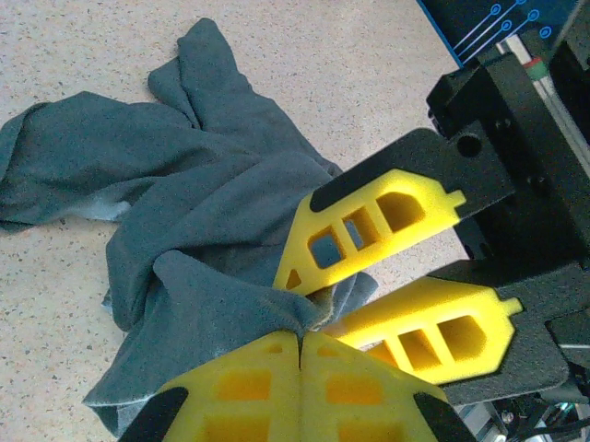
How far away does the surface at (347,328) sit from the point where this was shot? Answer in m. 0.104 metres.
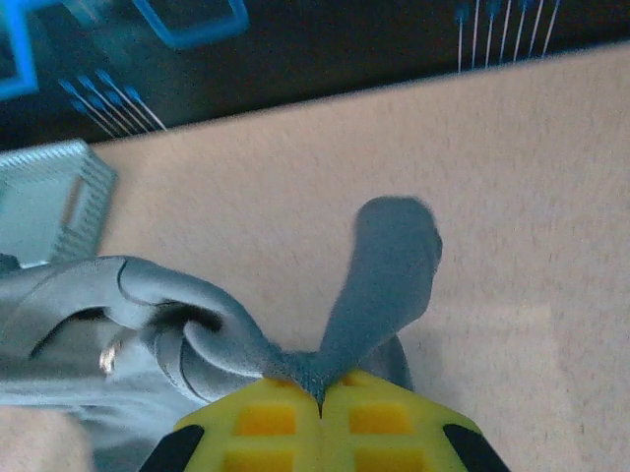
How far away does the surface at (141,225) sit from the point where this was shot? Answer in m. 0.614 metres.
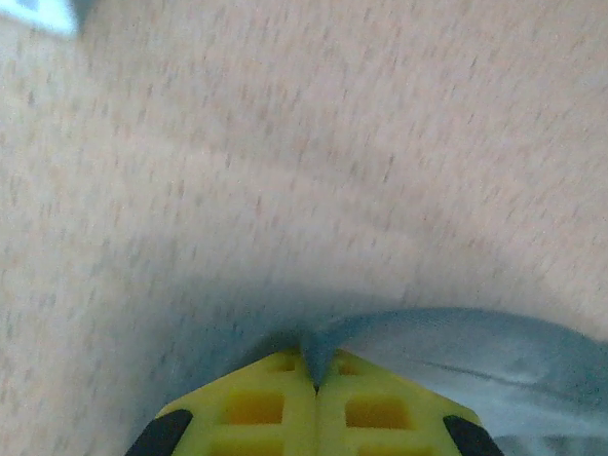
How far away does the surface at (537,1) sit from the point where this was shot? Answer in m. 0.300 metres.
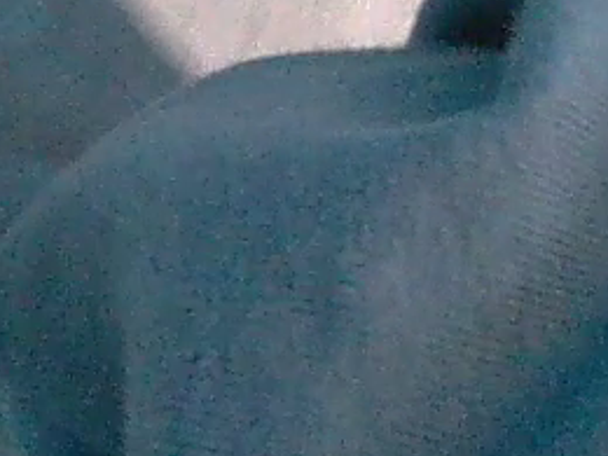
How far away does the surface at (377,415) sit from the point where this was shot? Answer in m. 0.061 metres.
